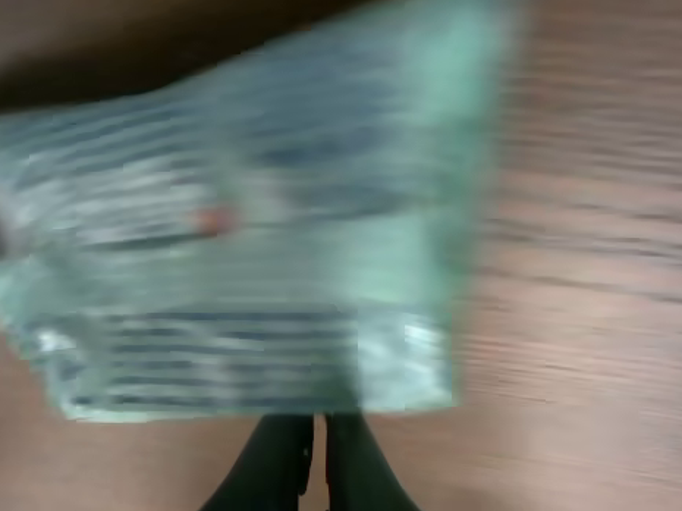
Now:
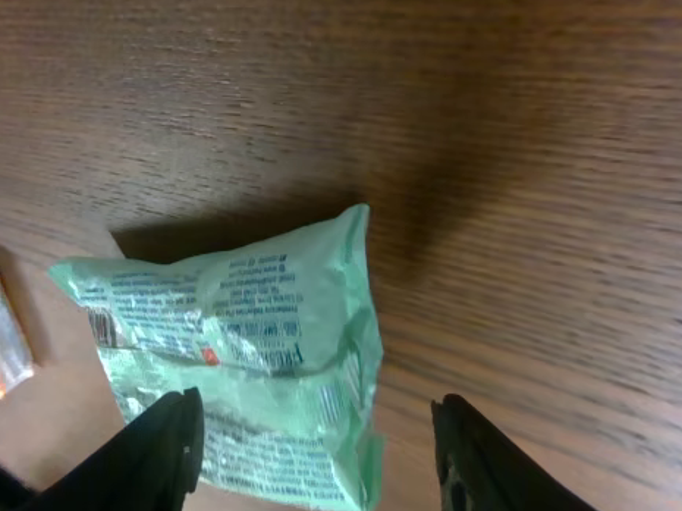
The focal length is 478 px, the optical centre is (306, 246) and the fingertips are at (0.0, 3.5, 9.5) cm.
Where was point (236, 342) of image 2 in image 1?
[280, 180]
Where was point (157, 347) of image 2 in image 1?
[98, 234]
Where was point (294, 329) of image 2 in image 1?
[391, 140]
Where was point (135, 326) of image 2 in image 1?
[51, 208]
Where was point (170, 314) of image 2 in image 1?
[129, 167]
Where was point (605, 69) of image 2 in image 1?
out of view
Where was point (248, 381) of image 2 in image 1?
[304, 238]
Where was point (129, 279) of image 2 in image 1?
[32, 129]
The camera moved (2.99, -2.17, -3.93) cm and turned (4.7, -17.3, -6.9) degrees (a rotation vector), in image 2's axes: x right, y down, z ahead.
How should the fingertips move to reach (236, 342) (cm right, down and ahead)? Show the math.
Match in image 1: (280, 180)
Lens distortion: small
With the camera's turn undone = (280, 180) rotated by (-4.7, 17.3, 6.9) degrees = (432, 225)
Disparity in x = 432 − 236 = 196 px
Pixels from centre = 432 − 306 = 126 px
Depth = (focal length × move right − pixels from centre × move ahead) ÷ disparity = (478 × 2.99 − 126 × (-3.93)) ÷ 196 = (1429.22 − (-495.18)) ÷ 196 = 1924.4 ÷ 196 = 9.8 cm
Right of the camera = (x − centre x) × depth ÷ focal length = (236 − 306) × 9.8 ÷ 478 = -1.4 cm
Down from the camera = (y − centre y) × depth ÷ focal length = (342 − 246) × 9.8 ÷ 478 = 2.0 cm
Offset = (right, down, depth) − fingertips = (-1.4, 2.0, 9.8) − (0.0, 3.5, 9.5) = (-1.4, -1.5, 0.3) cm
Between the fingers? maybe
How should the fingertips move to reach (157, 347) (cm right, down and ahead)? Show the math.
Match in image 1: (98, 234)
Lens distortion: small
With the camera's turn undone = (98, 234) rotated by (-4.7, 17.3, 6.9) degrees = (254, 258)
Disparity in x = 254 − 157 = 97 px
Pixels from centre = 254 − 306 = -52 px
Depth = (focal length × move right − pixels from centre × move ahead) ÷ disparity = (478 × 2.99 − (-52) × (-3.93)) ÷ 97 = (1429.22 − 204.36) ÷ 97 = 1224.86 ÷ 97 = 12.6 cm
Right of the camera = (x − centre x) × depth ÷ focal length = (157 − 306) × 12.6 ÷ 478 = -3.9 cm
Down from the camera = (y − centre y) × depth ÷ focal length = (347 − 246) × 12.6 ÷ 478 = 2.7 cm
Offset = (right, down, depth) − fingertips = (-3.9, 2.7, 12.6) − (0.0, 3.5, 9.5) = (-3.9, -0.8, 3.1) cm
Between the fingers? no
